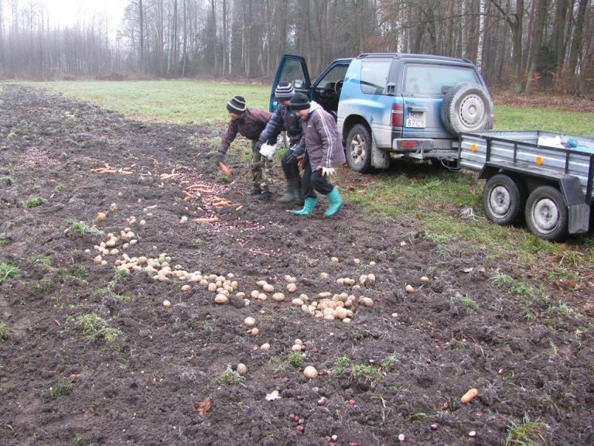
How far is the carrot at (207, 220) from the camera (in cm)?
726.2
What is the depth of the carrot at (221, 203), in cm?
807.8
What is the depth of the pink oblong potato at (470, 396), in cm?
359.4
